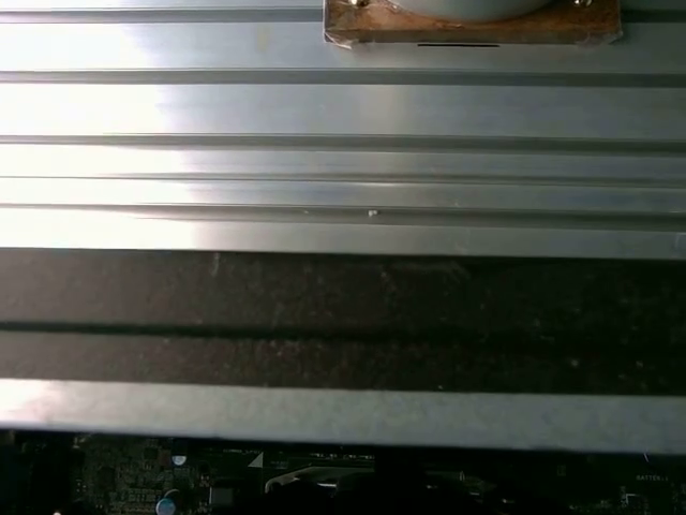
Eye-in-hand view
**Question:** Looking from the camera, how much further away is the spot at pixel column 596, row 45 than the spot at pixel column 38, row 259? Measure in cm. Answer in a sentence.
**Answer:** The spot at pixel column 596, row 45 is farther by 19.0 centimeters.

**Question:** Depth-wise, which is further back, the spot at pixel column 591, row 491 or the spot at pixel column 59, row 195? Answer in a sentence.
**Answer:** The more distant is the spot at pixel column 59, row 195.

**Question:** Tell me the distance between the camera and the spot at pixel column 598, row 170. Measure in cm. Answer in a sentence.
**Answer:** Its depth is about 22.4 centimeters.

